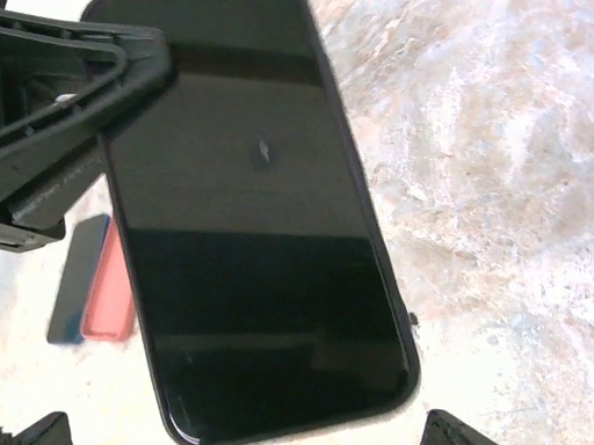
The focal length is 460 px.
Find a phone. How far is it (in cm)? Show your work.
Location: (274, 321)
Edge pixels: (119, 232), (364, 176)
Span in pixels = sqrt((364 - 119)^2 + (232 - 176)^2) = 251 px
Real span ≈ 7.3 cm
Distance = focal length * real span / span in pixels = 460 * 7.3 / 251 = 13.4 cm
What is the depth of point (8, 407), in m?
0.521
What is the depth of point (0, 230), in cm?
16.1
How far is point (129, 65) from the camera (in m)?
0.136
